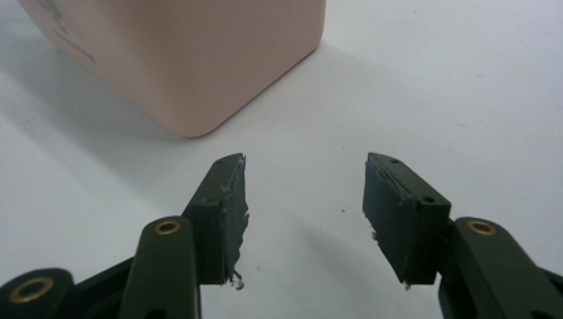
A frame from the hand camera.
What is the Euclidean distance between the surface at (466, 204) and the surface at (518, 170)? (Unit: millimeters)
39 mm.
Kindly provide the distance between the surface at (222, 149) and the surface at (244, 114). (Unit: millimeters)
31 mm.
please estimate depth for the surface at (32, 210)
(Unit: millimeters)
158 mm.
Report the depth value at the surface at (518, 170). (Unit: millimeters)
155 mm.
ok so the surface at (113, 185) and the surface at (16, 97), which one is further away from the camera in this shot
The surface at (16, 97).
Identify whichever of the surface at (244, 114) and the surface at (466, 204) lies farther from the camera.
The surface at (244, 114).
